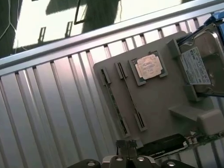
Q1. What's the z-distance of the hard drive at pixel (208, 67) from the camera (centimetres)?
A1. 24.8

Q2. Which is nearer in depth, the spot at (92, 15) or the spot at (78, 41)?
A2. spot at (78, 41)

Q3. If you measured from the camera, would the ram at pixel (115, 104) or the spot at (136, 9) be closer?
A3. ram at pixel (115, 104)

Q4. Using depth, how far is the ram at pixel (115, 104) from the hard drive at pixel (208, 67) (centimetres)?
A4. 17.7

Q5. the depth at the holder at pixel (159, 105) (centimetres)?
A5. 35.4

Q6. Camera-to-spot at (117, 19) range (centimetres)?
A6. 120.1

